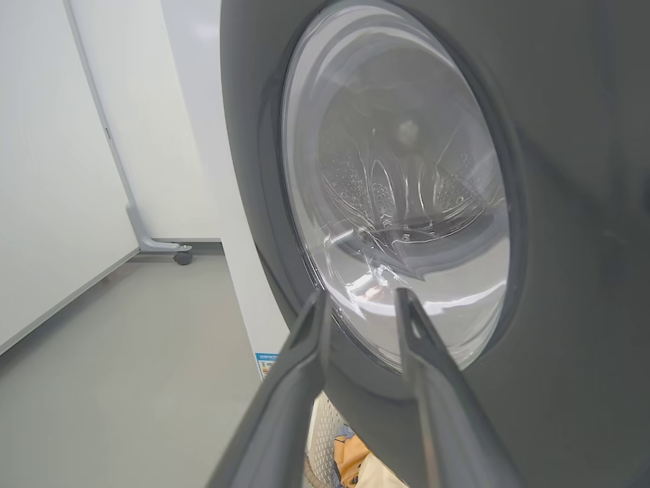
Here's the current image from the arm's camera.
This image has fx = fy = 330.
1. Tell me which of pixel (131, 211) and pixel (182, 399) is more distant from the lens.
pixel (131, 211)
2. Which is further off, pixel (142, 95) or pixel (30, 97)?
pixel (142, 95)
3. How far off is pixel (174, 296) from whoever took this picture (centimetres)? Just the number.
105.1
